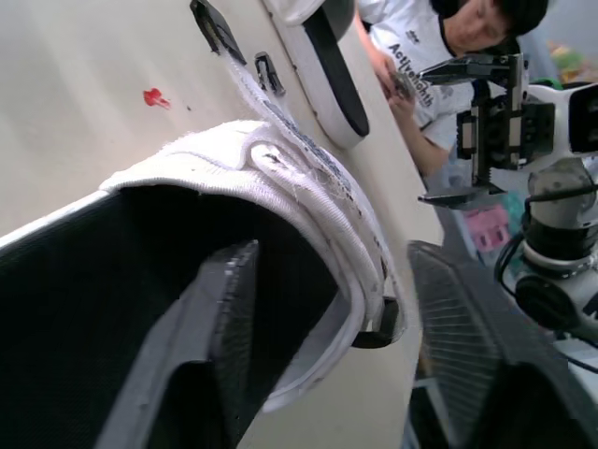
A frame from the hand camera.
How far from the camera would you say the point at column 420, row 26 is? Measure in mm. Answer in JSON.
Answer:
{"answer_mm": 1039}
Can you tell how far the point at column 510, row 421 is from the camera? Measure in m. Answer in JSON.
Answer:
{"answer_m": 0.060}
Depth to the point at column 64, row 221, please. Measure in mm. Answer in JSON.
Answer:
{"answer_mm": 85}
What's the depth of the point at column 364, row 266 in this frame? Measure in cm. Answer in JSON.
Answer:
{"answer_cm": 10.7}
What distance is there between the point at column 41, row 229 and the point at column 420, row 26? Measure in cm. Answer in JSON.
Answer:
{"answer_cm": 118.4}
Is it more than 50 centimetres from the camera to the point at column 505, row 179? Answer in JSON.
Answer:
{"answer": false}
